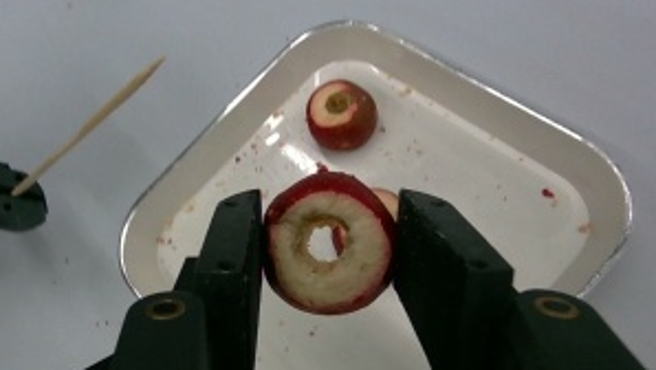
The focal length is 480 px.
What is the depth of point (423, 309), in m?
0.084
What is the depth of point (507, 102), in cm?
17.2
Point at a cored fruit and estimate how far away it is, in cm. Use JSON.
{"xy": [324, 287], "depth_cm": 8.3}
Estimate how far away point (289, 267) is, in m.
0.084
